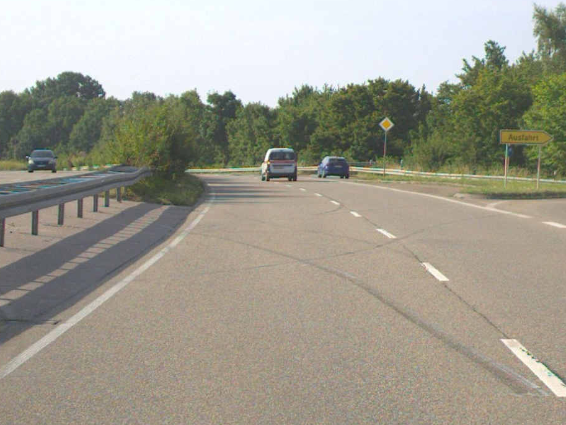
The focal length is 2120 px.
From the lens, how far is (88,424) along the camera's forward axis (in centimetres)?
1180

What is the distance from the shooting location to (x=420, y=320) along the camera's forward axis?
18.8 metres

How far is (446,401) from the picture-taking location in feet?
41.9

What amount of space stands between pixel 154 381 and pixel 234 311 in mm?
5853

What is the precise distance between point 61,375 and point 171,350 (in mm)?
1896

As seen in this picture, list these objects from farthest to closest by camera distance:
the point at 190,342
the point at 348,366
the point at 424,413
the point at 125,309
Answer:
the point at 125,309 > the point at 190,342 > the point at 348,366 > the point at 424,413

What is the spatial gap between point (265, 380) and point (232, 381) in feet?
0.79

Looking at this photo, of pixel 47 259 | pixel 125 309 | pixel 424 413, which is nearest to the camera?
pixel 424 413

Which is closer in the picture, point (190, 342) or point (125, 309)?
point (190, 342)

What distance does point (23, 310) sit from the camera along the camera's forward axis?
19.4m

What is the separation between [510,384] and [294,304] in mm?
7024

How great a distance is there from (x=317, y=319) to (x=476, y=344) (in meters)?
2.66

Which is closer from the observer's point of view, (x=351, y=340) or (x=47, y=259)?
(x=351, y=340)

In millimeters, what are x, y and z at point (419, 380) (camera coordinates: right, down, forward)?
(903, 1103, 14084)

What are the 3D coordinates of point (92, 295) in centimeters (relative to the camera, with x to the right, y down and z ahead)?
(-195, 84, 2173)

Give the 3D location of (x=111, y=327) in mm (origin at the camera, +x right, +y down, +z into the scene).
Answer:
(-1451, 965, 18118)

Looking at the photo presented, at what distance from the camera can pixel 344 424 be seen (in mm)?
11831

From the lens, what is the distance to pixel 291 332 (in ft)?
57.7

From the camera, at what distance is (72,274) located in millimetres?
24667

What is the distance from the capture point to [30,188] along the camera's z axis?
30.4 metres

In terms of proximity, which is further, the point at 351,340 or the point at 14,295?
the point at 14,295

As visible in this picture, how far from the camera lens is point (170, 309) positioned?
65.3ft

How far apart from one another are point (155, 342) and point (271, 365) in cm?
214
